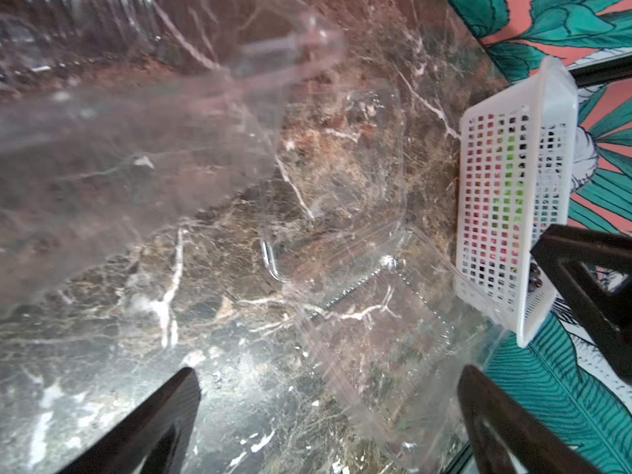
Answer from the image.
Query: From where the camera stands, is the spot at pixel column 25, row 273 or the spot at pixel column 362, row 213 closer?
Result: The spot at pixel column 25, row 273.
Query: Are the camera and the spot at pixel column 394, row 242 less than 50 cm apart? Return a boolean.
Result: True
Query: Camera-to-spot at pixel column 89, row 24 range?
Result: 13.2 cm.
